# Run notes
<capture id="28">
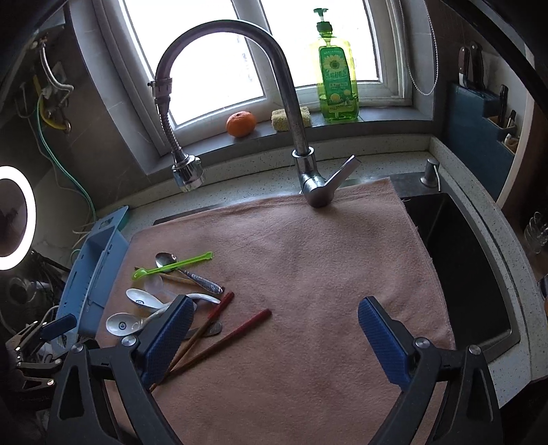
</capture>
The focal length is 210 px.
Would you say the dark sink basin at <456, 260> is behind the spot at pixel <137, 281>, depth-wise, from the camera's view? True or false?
False
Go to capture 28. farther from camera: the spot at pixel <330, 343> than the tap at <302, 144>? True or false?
False
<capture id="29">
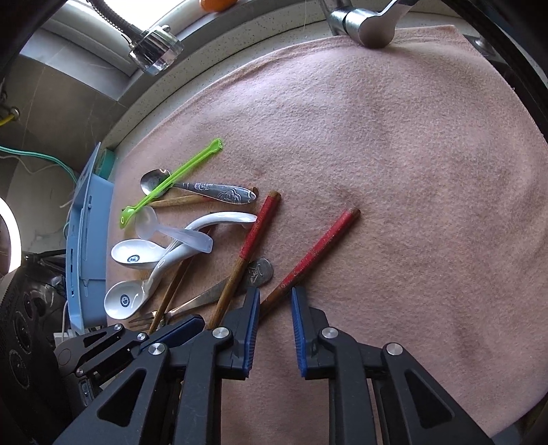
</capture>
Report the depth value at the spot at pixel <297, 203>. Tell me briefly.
Maybe 12.9 cm.
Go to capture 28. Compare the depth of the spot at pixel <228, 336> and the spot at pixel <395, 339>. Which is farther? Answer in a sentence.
The spot at pixel <228, 336> is more distant.
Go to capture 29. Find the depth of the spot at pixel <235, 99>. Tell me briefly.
Somewhere near 17.5 cm.
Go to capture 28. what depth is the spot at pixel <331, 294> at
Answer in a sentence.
It's about 22.7 cm away.
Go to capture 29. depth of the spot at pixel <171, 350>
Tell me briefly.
Looks like 7.2 cm.
